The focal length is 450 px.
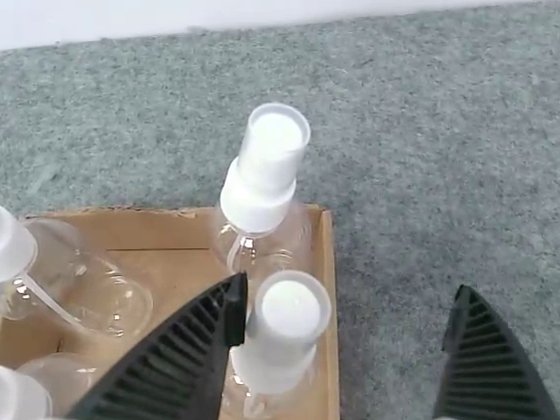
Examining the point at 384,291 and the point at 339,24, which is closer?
the point at 384,291

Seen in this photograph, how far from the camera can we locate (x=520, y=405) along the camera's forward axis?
0.082m

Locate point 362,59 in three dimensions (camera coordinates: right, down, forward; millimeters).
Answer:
(64, -117, 350)

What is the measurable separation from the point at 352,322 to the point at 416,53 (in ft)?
0.716

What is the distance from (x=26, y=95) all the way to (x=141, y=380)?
347 mm

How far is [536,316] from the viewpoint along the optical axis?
0.820ft

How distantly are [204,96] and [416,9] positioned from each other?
0.183 m

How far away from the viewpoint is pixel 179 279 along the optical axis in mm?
279

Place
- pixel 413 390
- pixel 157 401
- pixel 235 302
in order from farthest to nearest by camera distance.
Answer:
1. pixel 413 390
2. pixel 235 302
3. pixel 157 401

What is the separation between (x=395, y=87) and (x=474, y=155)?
79 mm

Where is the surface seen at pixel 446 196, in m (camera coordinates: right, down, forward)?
(0.111, -0.009, 0.296)

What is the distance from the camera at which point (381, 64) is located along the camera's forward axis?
352 mm

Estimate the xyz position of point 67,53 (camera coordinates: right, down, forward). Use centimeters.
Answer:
(-17.4, -12.9, 37.8)

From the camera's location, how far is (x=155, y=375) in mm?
92

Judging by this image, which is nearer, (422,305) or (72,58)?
(422,305)

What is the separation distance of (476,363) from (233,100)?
0.961ft

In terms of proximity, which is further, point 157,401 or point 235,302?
point 235,302

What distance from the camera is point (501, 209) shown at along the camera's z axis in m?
0.288

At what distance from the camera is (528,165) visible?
295mm

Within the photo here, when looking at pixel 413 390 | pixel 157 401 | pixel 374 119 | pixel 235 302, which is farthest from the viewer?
pixel 374 119

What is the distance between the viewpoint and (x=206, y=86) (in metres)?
0.358

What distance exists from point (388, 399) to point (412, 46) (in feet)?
0.861

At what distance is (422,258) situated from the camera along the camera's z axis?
27.7cm
